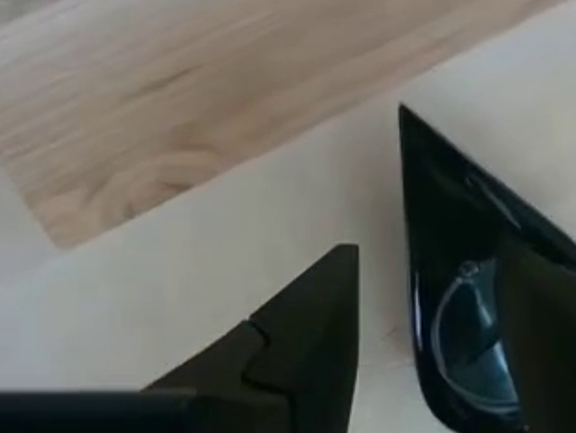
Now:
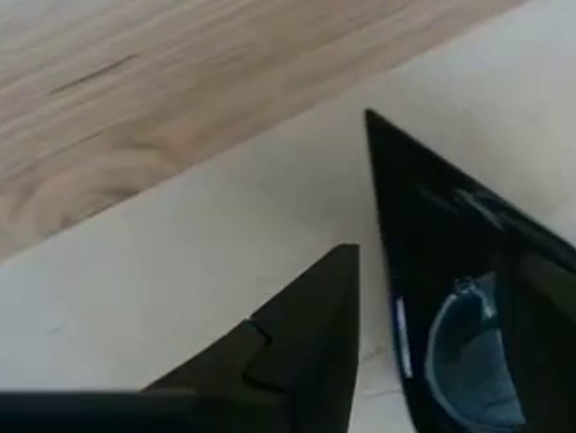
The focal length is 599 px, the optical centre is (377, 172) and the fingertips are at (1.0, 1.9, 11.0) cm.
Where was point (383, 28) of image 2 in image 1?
[405, 43]
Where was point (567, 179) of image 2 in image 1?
[561, 174]
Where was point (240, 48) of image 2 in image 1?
[283, 61]
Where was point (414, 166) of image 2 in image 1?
[437, 157]
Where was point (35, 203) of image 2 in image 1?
[104, 196]
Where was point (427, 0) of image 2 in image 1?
[442, 19]
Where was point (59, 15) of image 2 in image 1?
[129, 34]
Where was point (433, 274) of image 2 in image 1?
[444, 257]
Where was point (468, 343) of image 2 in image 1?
[471, 322]
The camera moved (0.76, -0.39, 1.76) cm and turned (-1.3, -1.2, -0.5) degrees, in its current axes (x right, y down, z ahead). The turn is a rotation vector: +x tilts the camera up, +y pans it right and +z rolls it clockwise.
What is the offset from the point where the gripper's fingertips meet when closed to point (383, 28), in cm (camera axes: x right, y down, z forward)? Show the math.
Match in image 1: (405, 43)
Lens distortion: small
Without the rotation = (405, 43) rotated by (1.3, 1.2, 0.5) degrees = (419, 29)
Disparity in x = 419 - 383 = 36 px
Pixels from centre = 419 - 377 = 42 px
Depth = (focal length * move right - pixels from centre * move ahead) / disparity = (599 * 0.76 - 42 * 1.76) / 36 = (455.24 - 73.92) / 36 = 381.32 / 36 = 10.6 cm
Right of the camera = (x - centre x) * depth / focal length = (383 - 377) * 10.6 / 599 = 0.1 cm
Down from the camera = (y - centre y) * depth / focal length = (28 - 172) * 10.6 / 599 = -2.5 cm
Offset = (right, down, depth) - fingertips = (0.1, -2.5, 10.6) - (1.0, 1.9, 11.0) = (-0.9, -4.4, -0.4) cm
Between the fingers? no
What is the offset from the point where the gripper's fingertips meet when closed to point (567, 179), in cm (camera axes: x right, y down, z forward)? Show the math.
Match in image 1: (561, 174)
Lens distortion: small
Without the rotation = (561, 174) rotated by (1.3, 1.2, 0.5) degrees = (575, 162)
Disparity in y = 162 - 179 = -17 px
Pixels from centre = 162 - 172 = -10 px
Depth = (focal length * move down - pixels from centre * move ahead) / disparity = (599 * (-0.39) - (-10) * 1.76) / (-17) = (-233.61 - (-17.6)) / (-17) = -216.01 / (-17) = 12.7 cm
Right of the camera = (x - centre x) * depth / focal length = (567 - 377) * 12.7 / 599 = 4.0 cm
Down from the camera = (y - centre y) * depth / focal length = (179 - 172) * 12.7 / 599 = 0.1 cm
Offset = (right, down, depth) - fingertips = (4.0, 0.1, 12.7) - (1.0, 1.9, 11.0) = (3.0, -1.8, 1.7) cm
Between the fingers? no
